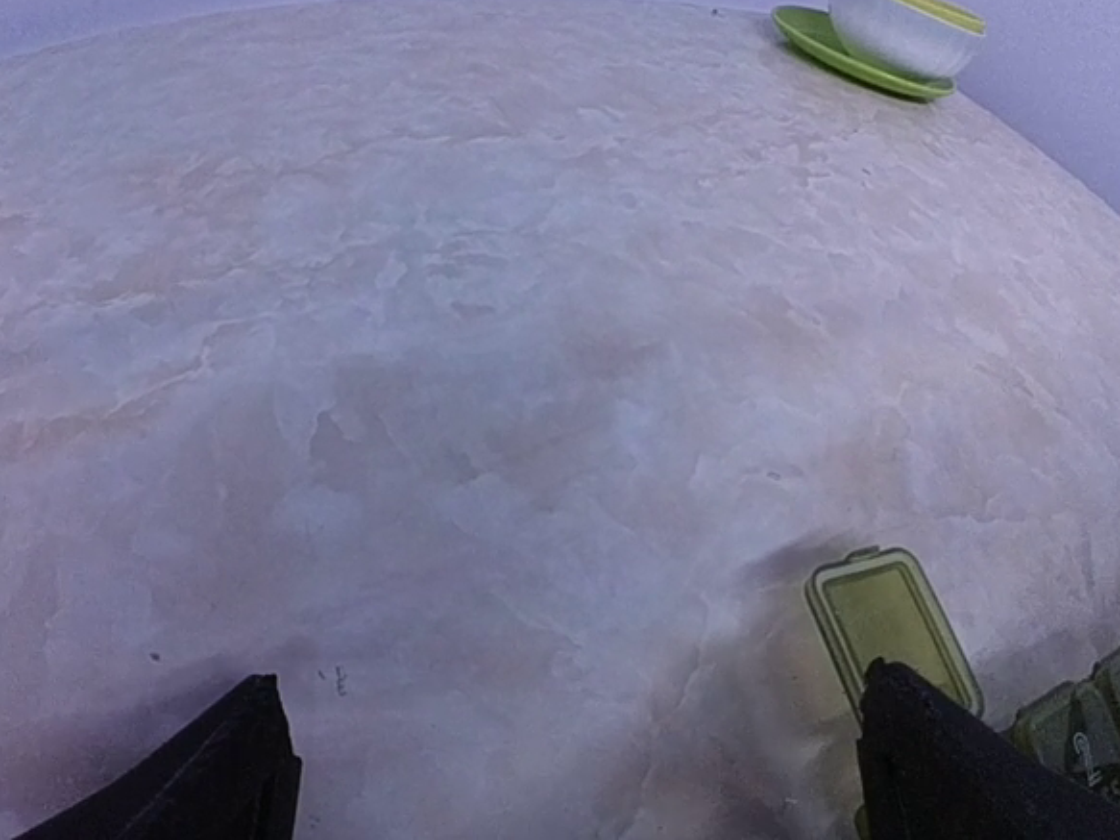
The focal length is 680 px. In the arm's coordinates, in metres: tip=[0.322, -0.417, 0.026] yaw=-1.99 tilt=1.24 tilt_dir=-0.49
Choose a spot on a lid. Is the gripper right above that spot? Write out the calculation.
Lid: at (875, 604)
Where the gripper would land: (554, 746)
Offset right in the picture ≈ 0.058 m
Offset up in the picture ≈ 0.019 m
Picture right, in the arm's axes = (cos(yaw), sin(yaw)) = (cos(-1.99), sin(-1.99)) = (-0.407, -0.913)
Picture up, in the arm's axes = (-sin(yaw), cos(yaw)) = (0.913, -0.407)
Move = offset right * picture right + offset up * picture up = 0.058 * (-0.407, -0.913) + 0.019 * (0.913, -0.407) = (-0.006, -0.061) m
New position = tip + move = (0.322, -0.417) + (-0.006, -0.061) = (0.316, -0.478) m
Distance to move = sqrt((-0.006)^2 + (-0.061)^2) = 0.061 m
Lined up (within 0.02 m)? 0.061 >= 0.02, so no
